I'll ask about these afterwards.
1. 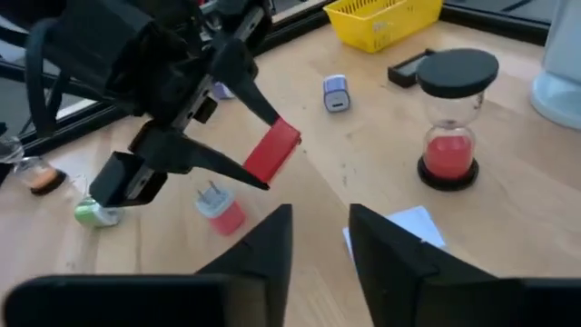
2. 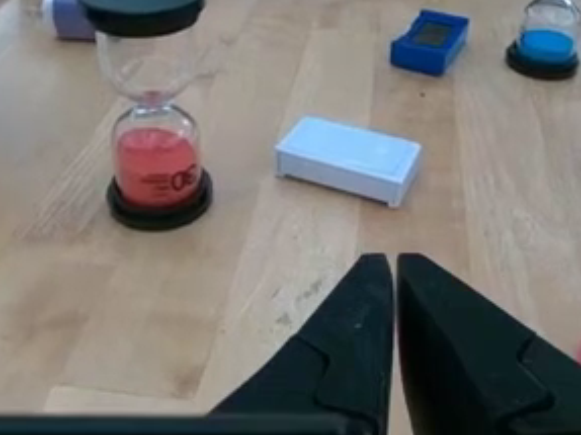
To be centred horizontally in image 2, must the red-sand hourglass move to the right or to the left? right
